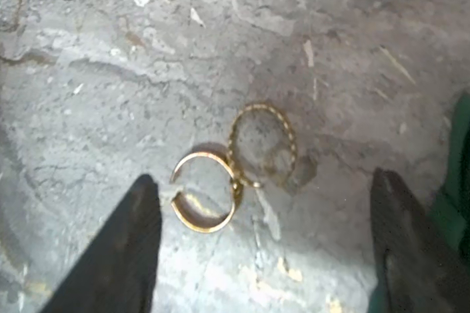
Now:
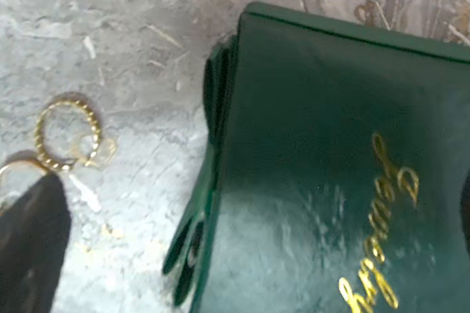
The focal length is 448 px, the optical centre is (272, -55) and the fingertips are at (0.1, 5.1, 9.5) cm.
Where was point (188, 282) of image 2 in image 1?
out of view
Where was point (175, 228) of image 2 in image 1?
[366, 297]
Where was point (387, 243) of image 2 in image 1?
out of view
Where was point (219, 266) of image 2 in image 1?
out of view
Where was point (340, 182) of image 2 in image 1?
out of view
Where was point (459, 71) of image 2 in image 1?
out of view
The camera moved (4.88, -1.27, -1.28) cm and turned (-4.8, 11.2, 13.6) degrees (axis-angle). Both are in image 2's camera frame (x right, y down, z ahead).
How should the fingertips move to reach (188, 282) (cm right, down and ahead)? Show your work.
Same point in image 1: out of view, so can't triangulate
Depth ≈ 12.3 cm
Right of the camera ≈ -2.3 cm
Down from the camera ≈ 8.7 cm
From the fingertips = (right, down, depth) − fingertips = (-2.3, 8.7, 12.3) − (0.1, 5.1, 9.5) = (-2.4, 3.6, 2.8) cm
Would closing now pinch that exact spot? no
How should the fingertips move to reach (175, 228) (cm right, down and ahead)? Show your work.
Same point in image 1: (366, 297)
Lens distortion: small
Without the rotation = (366, 297) rotated by (4.8, -11.2, -13.6) degrees = (343, 210)
Disparity in x = 343 − 175 = 168 px
Pixels from centre = 343 − 272 = 71 px
Depth = (focal length × move right − pixels from centre × move ahead) ÷ disparity = (448 × 4.88 − 71 × (-1.28)) ÷ 168 = (2186.24 − (-90.88)) ÷ 168 = 2277.12 ÷ 168 = 13.6 cm
Right of the camera ≈ -2.9 cm
Down from the camera ≈ 8.0 cm
From the fingertips = (right, down, depth) − fingertips = (-2.9, 8.0, 13.6) − (0.1, 5.1, 9.5) = (-3.0, 2.9, 4.1) cm
Would closing now pinch that exact spot? no
